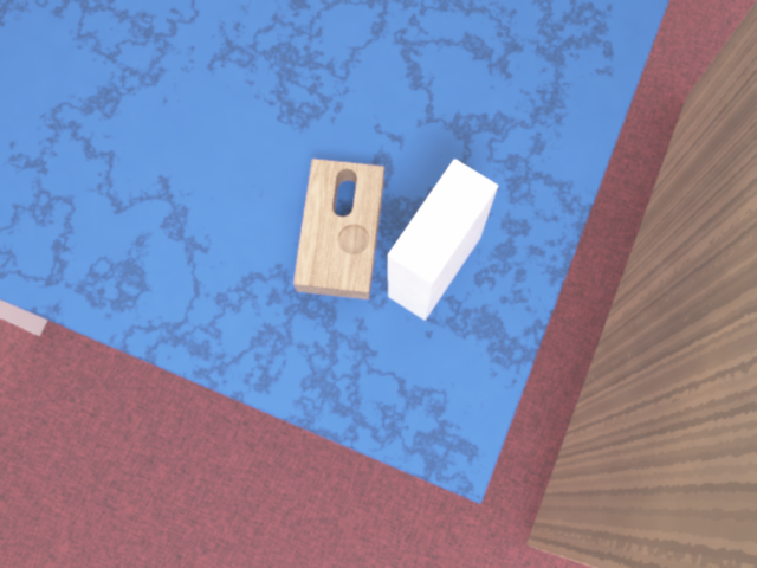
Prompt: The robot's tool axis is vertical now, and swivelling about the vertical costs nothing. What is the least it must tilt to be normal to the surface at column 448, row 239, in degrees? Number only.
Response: 0

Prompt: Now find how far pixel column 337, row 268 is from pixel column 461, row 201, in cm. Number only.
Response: 21.3

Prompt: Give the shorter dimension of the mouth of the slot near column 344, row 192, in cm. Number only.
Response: 2.8

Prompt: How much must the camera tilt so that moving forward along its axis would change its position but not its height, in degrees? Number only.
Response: 75

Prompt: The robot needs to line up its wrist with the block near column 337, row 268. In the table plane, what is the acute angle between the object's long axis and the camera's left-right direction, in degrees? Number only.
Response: 83

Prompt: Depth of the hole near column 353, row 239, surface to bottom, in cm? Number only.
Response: 1.0

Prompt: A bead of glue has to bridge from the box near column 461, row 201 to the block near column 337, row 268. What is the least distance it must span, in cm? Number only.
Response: 2.4

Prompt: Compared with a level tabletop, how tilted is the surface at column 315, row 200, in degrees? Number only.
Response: 0

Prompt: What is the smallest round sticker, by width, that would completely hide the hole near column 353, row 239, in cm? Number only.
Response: 4.1

